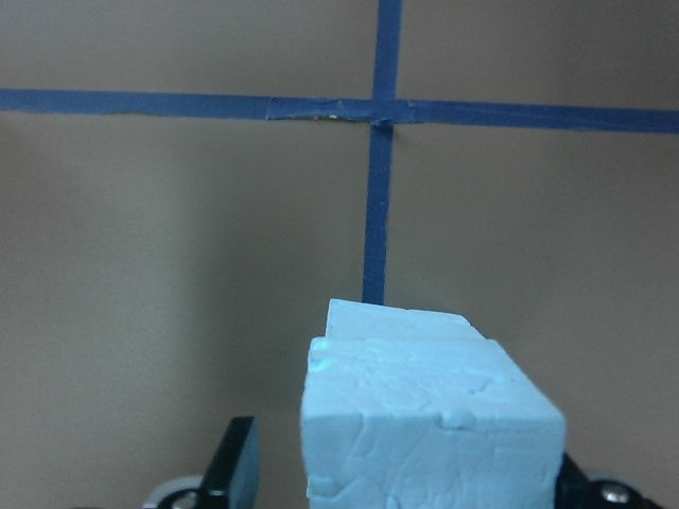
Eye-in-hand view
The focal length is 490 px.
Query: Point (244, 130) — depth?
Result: 8.4 inches
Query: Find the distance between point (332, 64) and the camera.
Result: 8.3 inches
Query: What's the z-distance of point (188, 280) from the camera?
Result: 8.8 inches
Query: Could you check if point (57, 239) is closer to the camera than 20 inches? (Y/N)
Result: Y
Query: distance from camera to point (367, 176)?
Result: 8.5 inches
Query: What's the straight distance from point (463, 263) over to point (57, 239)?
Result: 7.2 inches
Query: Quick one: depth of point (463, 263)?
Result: 8.7 inches
